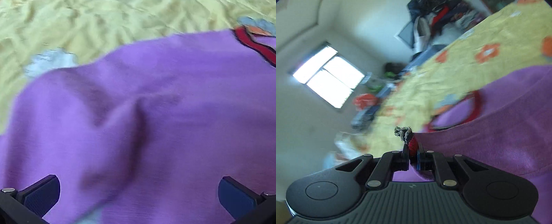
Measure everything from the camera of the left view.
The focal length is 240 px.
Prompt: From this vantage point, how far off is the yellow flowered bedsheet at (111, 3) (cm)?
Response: Roughly 37.8 centimetres.

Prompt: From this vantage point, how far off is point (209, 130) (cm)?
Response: Roughly 21.7 centimetres.

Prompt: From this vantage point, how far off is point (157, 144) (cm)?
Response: Roughly 20.6 centimetres.

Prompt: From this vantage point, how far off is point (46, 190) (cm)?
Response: Roughly 11.3 centimetres.

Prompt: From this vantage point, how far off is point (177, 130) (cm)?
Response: Roughly 21.5 centimetres.

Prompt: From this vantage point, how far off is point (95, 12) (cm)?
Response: Roughly 35.7 centimetres.

